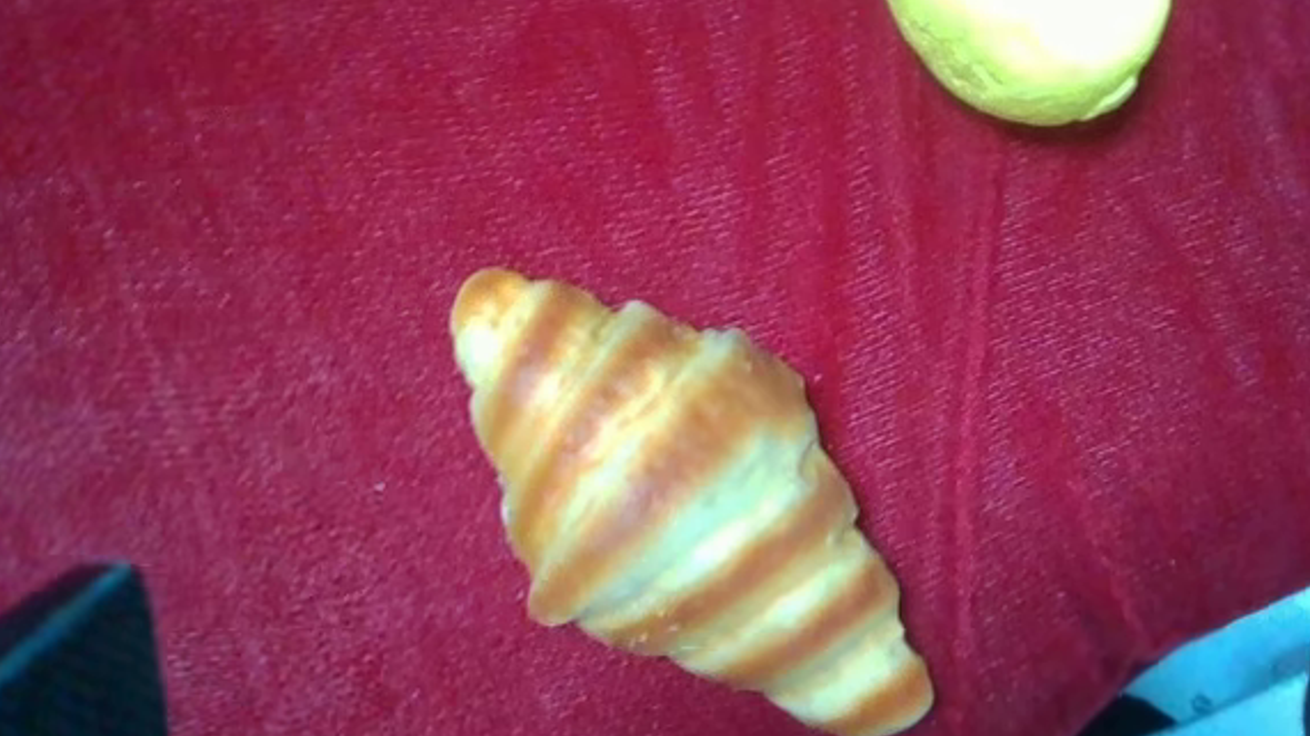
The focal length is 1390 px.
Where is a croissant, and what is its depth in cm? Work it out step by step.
Location: (677, 514)
Endpoints: (636, 651), (753, 345)
Apparent span = √((753 − 636)² + (651 − 345)²) = 328 px
Physical span ≈ 7.9 cm
Depth = focal length × physical span ÷ apparent span = 1390 × 7.9 ÷ 328 = 33.5 cm
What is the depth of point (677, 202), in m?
0.382
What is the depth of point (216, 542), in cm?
34.9
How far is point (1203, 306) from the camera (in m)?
0.405
